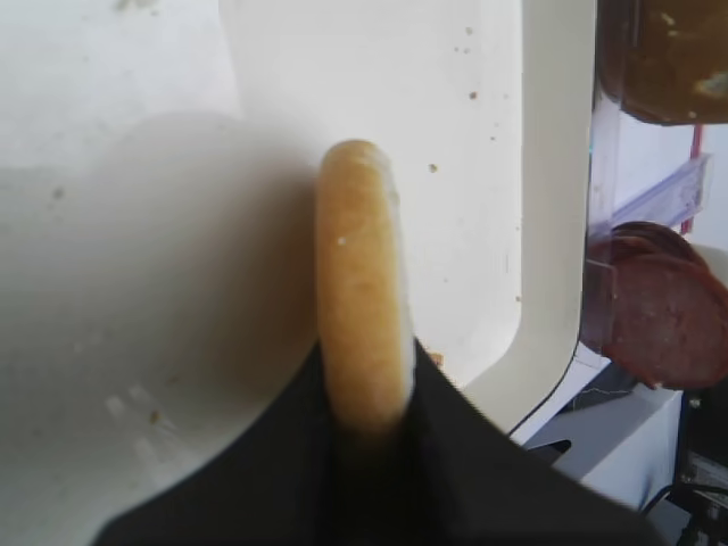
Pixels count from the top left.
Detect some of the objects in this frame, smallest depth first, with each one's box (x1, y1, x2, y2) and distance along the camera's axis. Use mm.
1. white tray: [0, 0, 594, 546]; 133 mm
2. brown glass jar: [596, 0, 728, 125]; 193 mm
3. sliced salami: [603, 254, 728, 389]; 231 mm
4. sliced salami: [613, 222, 708, 268]; 247 mm

